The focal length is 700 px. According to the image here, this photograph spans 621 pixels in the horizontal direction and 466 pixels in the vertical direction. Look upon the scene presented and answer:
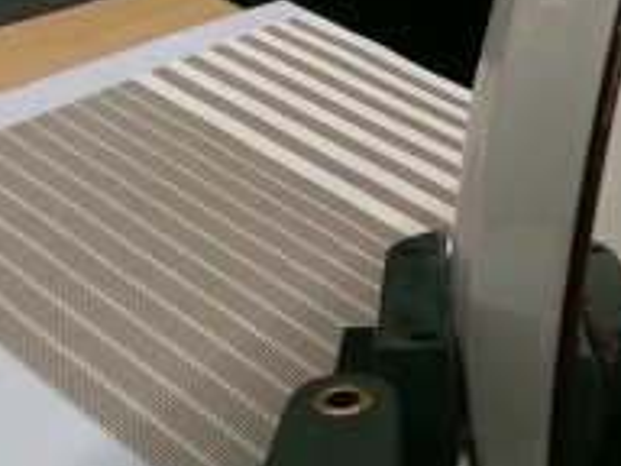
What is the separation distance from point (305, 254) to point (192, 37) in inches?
7.90

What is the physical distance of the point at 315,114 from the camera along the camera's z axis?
15.55 inches

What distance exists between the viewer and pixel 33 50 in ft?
1.460

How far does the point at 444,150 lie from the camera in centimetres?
38.2

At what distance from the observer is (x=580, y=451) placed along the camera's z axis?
74mm

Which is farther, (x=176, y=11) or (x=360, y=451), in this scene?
(x=176, y=11)

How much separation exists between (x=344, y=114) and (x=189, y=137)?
0.086 m

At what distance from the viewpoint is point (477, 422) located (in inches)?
3.04

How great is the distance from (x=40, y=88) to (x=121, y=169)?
0.272ft

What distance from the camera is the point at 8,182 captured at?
13.11 inches

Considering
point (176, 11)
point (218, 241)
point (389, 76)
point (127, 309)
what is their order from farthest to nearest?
1. point (176, 11)
2. point (389, 76)
3. point (218, 241)
4. point (127, 309)

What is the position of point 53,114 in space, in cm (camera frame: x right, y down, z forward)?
(-12.5, -5.8, 37.5)

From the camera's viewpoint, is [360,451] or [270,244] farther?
[270,244]

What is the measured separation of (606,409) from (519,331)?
0.051 feet

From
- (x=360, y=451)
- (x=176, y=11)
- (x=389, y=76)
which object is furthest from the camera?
(x=176, y=11)

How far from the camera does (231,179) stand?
346 millimetres

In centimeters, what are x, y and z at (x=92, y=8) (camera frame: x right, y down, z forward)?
(-14.2, -15.0, 50.4)

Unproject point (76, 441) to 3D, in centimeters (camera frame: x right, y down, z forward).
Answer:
(-7.4, 6.8, 23.9)

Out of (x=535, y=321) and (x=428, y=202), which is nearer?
(x=535, y=321)

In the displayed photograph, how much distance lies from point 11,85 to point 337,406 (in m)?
0.385

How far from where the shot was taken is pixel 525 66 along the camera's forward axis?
67mm

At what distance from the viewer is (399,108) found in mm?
410

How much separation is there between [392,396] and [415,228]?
0.260 meters
